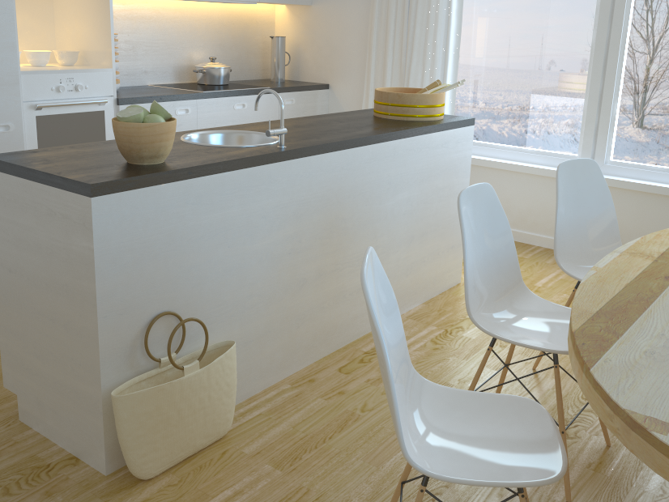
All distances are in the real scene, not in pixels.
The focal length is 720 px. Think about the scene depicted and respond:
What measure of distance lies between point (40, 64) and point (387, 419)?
283cm

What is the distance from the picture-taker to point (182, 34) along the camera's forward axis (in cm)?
514

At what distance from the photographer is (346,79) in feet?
18.2

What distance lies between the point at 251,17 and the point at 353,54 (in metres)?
0.90

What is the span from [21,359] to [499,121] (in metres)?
3.56

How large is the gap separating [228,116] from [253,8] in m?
1.27

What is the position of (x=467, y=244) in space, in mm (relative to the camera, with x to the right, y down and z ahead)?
(438, -23, 2355)

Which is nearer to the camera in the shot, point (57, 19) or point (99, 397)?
point (99, 397)

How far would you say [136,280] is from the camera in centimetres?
224

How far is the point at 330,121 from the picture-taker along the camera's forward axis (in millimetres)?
3518

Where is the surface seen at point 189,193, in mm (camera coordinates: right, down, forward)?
(-472, -190, 2336)

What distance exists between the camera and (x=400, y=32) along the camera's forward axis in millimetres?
5096

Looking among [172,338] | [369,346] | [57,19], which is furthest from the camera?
[57,19]

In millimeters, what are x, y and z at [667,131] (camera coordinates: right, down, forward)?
(2027, -727, 4321)

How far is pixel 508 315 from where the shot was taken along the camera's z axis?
251 cm

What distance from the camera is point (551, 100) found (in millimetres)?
4707

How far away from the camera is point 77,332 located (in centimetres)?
224

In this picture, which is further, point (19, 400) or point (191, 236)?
point (19, 400)

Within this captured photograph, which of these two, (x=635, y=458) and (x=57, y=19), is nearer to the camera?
(x=635, y=458)

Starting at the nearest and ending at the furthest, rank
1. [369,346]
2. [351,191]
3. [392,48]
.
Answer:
[351,191] → [369,346] → [392,48]

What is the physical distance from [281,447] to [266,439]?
7 centimetres

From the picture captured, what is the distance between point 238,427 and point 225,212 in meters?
0.78

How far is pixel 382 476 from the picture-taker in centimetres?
237
